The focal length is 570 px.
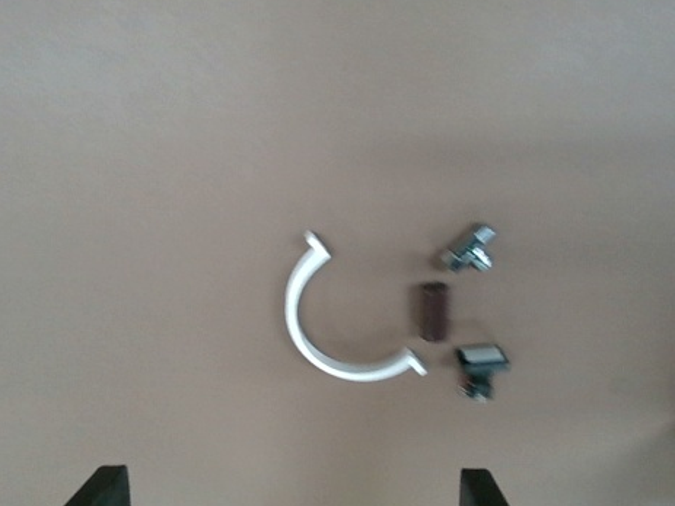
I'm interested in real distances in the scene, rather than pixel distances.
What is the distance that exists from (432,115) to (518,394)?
1.117 ft

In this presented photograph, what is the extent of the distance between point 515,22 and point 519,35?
0.013 meters

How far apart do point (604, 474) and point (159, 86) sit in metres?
0.695

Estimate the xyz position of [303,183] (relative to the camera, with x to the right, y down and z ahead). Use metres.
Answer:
(-0.034, -0.071, 0.583)

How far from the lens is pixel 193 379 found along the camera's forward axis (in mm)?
630

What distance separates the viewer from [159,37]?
0.537 m

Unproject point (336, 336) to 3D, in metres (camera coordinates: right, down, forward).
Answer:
(-0.002, 0.093, 0.629)

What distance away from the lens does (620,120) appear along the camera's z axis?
590 millimetres

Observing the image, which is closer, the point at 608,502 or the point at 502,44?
the point at 502,44

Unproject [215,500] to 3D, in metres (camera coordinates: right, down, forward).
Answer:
(-0.151, 0.305, 0.674)

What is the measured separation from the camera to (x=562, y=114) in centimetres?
58.4

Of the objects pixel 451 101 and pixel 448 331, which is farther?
pixel 448 331

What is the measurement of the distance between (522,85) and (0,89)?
19.89 inches

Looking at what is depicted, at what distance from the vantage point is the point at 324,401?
649 mm

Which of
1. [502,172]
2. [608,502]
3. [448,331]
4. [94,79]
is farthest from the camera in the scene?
[608,502]

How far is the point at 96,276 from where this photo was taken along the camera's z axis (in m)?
0.592

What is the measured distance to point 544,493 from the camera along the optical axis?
70.7 centimetres

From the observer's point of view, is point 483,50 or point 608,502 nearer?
point 483,50

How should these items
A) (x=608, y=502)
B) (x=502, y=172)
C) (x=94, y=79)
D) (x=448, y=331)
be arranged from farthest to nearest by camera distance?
(x=608, y=502) → (x=448, y=331) → (x=502, y=172) → (x=94, y=79)

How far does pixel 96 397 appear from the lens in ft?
2.057

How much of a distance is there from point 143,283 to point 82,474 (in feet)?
0.845

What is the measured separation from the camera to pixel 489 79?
0.570 meters

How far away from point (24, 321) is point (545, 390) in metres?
0.598
